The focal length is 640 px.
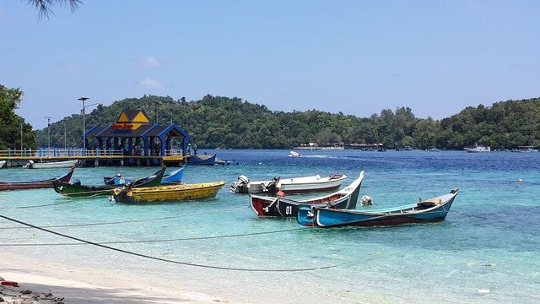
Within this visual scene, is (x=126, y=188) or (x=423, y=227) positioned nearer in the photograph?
(x=423, y=227)

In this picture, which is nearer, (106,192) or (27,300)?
(27,300)

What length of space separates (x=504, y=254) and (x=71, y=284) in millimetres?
12277

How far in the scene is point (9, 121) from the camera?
75.4 metres

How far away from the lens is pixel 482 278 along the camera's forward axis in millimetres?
15289

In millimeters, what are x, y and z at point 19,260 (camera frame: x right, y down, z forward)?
(-6333, 2745, 16281)

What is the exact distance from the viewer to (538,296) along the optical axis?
13.6 meters

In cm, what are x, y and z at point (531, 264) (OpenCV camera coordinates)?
(698, 300, 1714)

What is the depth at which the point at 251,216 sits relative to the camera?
2678 cm

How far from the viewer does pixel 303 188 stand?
38.1 metres

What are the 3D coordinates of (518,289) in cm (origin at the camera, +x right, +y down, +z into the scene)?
(550, 303, 1423)

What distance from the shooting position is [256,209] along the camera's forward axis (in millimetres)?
25656

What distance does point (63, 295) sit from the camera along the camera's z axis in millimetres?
10875

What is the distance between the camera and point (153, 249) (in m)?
18.9

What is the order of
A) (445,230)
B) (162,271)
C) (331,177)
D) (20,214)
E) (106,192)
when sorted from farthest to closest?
(331,177), (106,192), (20,214), (445,230), (162,271)

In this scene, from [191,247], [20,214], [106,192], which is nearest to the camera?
[191,247]

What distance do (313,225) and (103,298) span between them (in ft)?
39.7

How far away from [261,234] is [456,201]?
55.7ft

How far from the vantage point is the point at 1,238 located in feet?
67.1

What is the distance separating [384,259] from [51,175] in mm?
45855

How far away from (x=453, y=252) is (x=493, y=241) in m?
3.08

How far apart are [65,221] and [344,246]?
1201cm

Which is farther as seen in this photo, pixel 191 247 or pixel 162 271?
pixel 191 247
